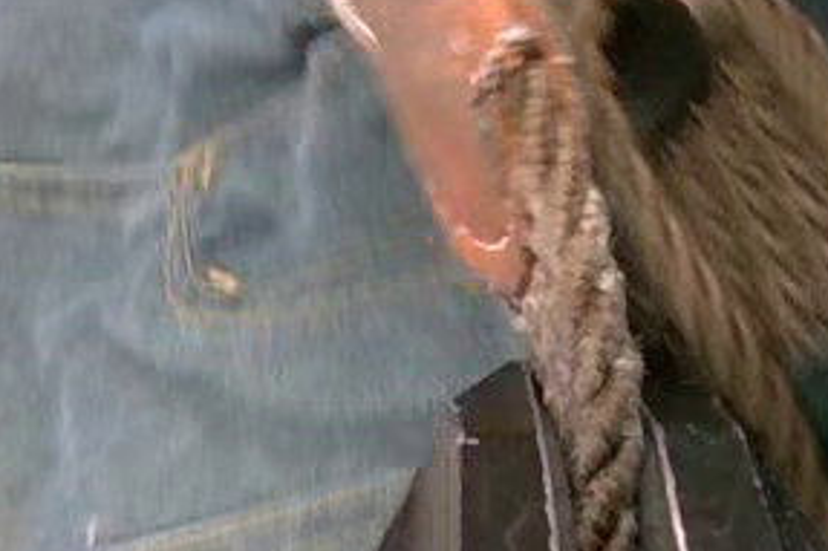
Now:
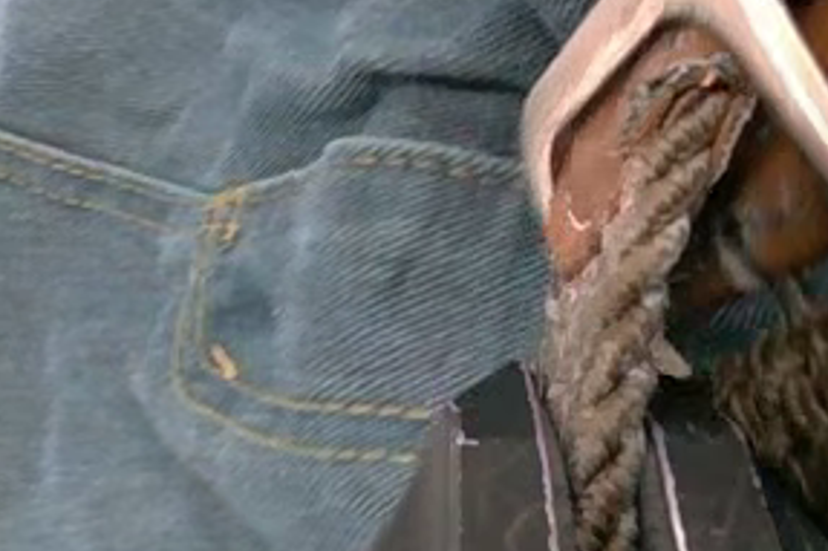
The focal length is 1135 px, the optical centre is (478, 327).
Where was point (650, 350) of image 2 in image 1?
moved
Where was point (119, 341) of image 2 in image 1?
[104, 315]
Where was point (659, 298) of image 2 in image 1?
moved
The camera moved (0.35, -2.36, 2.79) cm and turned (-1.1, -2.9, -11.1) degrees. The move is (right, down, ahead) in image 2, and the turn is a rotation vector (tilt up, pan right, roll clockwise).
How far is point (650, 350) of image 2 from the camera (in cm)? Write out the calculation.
Same point in image 1: it moved, so can't triangulate
Depth by eye: about 7.8 cm
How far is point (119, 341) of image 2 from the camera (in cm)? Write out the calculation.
Same point in image 1: (104, 315)
Lens distortion: small
Without the rotation = (104, 315) rotated by (1.1, 2.9, 11.1) degrees = (177, 228)
Disparity in y = 228 - 341 = -113 px
Pixels from centre = 228 - 327 = -99 px
Depth = (focal length * move down - pixels from centre * move ahead) / disparity = (1135 * (-2.36) - (-99) * 2.79) / (-113) = (-2678.6 - (-276.21)) / (-113) = -2402.39 / (-113) = 21.3 cm
